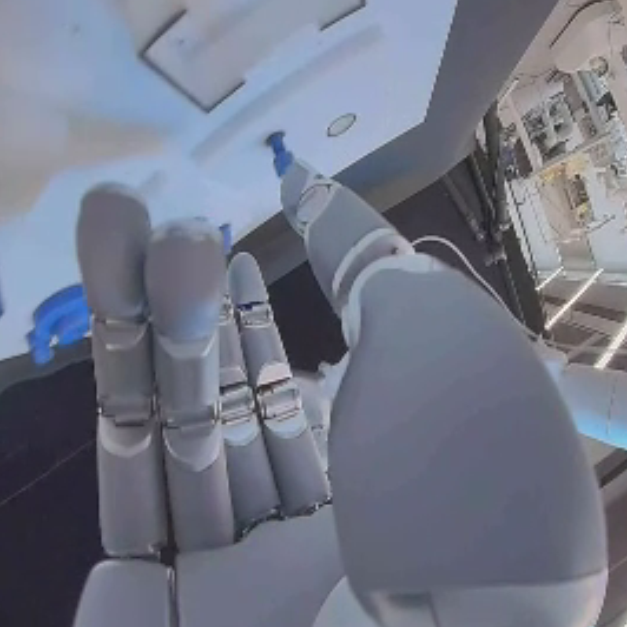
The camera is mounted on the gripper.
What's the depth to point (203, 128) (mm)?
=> The camera sees point (203, 128) at a depth of 143 millimeters.
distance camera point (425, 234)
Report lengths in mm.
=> From the viewpoint of this photo, point (425, 234) is 692 millimeters away.
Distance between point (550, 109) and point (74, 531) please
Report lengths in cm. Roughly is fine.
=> A straight line from point (550, 109) to point (74, 531) would be 419 centimeters long.
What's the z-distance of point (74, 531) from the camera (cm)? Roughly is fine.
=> The camera is separated from point (74, 531) by 60 centimeters.
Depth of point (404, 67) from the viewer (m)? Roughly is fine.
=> The z-distance from the camera to point (404, 67) is 0.18 meters.
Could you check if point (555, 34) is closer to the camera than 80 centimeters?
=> Nope.
